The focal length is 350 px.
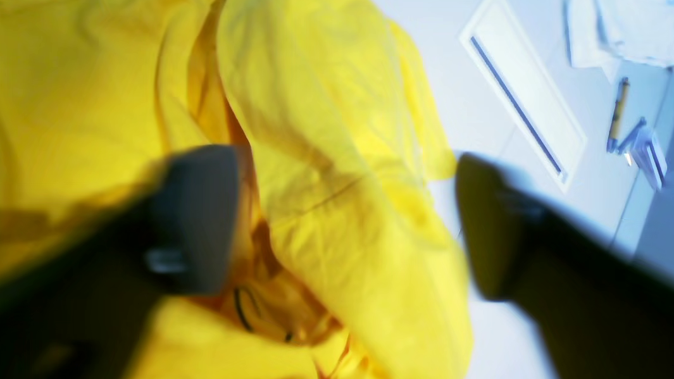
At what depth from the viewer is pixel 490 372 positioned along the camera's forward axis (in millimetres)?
316

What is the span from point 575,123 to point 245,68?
16.52 inches

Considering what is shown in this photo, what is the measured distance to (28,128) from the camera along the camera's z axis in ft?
0.54

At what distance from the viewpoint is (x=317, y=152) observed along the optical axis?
0.20 metres

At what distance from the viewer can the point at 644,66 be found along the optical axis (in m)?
0.56

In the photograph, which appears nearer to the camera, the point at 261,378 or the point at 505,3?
the point at 261,378

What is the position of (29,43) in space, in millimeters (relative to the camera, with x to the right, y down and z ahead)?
(-146, -69, 168)

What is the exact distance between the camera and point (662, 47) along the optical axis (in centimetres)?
61.1

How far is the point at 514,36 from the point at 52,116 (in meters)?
0.41

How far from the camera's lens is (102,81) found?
0.590 feet

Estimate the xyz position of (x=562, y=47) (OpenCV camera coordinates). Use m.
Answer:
(0.283, -0.177, 0.434)

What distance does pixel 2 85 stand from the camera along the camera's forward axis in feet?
0.53

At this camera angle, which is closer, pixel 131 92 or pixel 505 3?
pixel 131 92

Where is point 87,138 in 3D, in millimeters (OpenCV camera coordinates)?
(-124, -25, 175)

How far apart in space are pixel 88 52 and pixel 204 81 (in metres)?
0.06

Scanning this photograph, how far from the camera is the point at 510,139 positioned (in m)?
0.36

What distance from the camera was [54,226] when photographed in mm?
166

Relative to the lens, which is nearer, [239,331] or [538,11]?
[239,331]

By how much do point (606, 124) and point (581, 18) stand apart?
5.78 inches

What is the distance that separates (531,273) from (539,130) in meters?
0.38

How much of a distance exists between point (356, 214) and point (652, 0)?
76.5 cm
